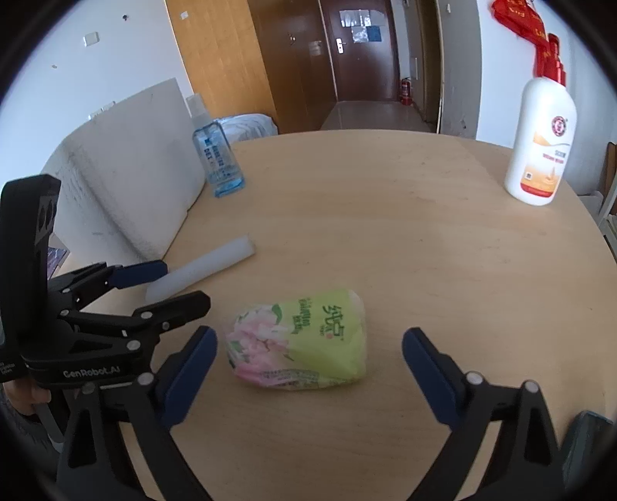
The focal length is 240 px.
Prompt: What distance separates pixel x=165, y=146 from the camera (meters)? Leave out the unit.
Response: 0.200

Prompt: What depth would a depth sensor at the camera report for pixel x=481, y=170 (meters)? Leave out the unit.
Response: 0.220

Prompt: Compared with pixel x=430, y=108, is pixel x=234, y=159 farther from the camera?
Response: No.

